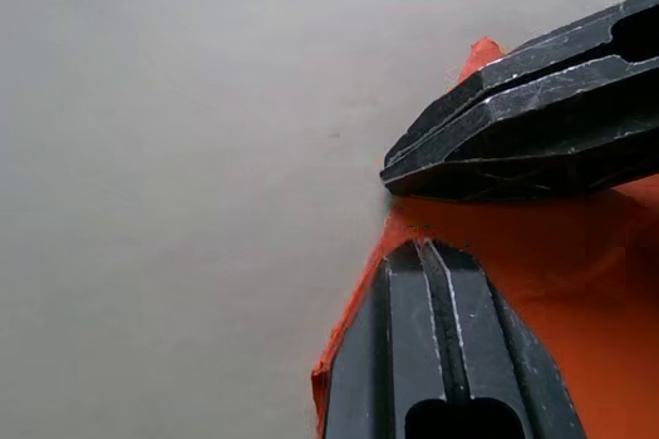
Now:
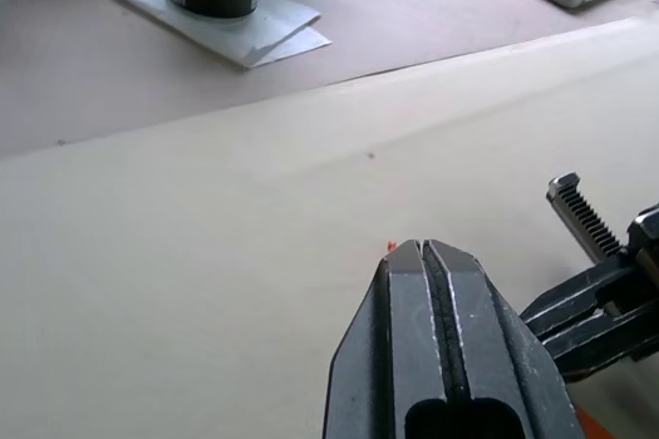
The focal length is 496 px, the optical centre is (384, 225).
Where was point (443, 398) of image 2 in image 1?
on the gripper
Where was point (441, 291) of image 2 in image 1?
on the gripper
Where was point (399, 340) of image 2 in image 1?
on the gripper
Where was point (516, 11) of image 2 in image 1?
out of view
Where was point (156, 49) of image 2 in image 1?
out of view
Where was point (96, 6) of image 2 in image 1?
out of view
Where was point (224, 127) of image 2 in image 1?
out of view
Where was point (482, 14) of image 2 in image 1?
out of view
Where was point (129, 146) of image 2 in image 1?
out of view
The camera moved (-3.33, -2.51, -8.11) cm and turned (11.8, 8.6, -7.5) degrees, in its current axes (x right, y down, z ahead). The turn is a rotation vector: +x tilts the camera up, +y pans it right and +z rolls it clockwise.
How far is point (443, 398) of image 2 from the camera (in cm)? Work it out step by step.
Same point in image 1: it moves with the camera, so can't triangulate
Depth ~ 5.9 cm
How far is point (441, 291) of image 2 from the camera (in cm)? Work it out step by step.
Same point in image 1: it moves with the camera, so can't triangulate
Depth ~ 7.4 cm
